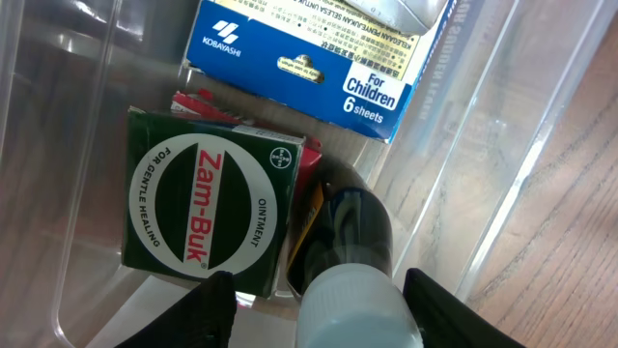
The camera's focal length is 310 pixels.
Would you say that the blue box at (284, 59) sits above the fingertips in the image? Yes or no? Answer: yes
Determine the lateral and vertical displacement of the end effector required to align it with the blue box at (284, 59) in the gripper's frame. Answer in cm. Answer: left: 1.1 cm / up: 5.7 cm
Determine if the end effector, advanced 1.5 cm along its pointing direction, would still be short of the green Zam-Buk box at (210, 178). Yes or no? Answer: yes
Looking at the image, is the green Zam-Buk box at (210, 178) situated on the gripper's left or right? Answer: left
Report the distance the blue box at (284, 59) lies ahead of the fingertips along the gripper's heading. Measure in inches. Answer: 2.9 in
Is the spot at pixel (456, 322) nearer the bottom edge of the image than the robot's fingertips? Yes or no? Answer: yes
